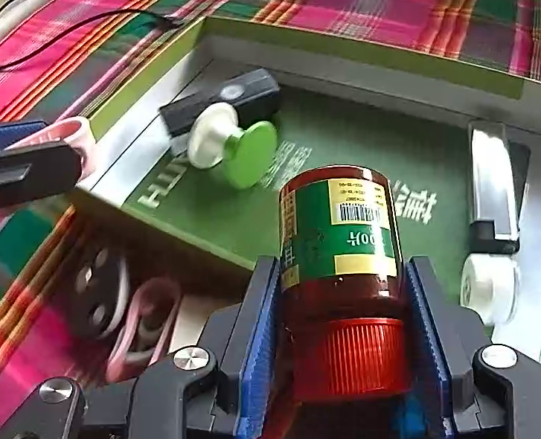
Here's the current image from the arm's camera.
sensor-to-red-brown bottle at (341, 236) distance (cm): 11
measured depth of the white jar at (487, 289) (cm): 15
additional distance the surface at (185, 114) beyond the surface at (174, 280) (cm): 5
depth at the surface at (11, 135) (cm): 16
